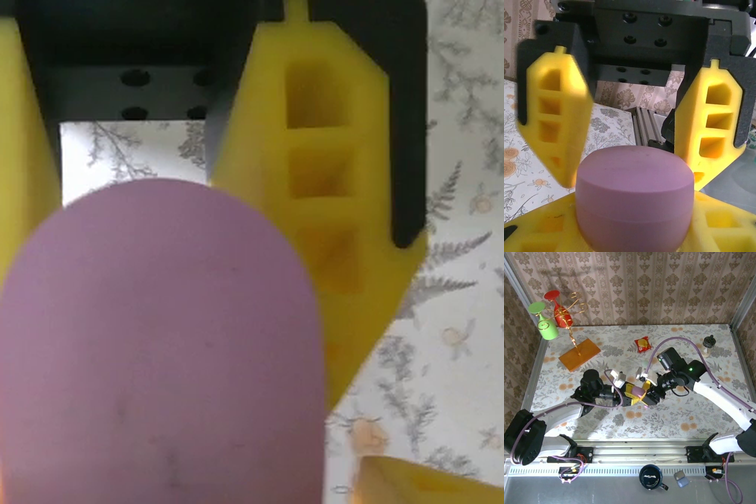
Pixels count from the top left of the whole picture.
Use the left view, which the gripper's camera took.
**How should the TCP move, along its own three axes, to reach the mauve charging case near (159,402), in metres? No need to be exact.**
left by 0.00; up by 0.03; back by 0.02

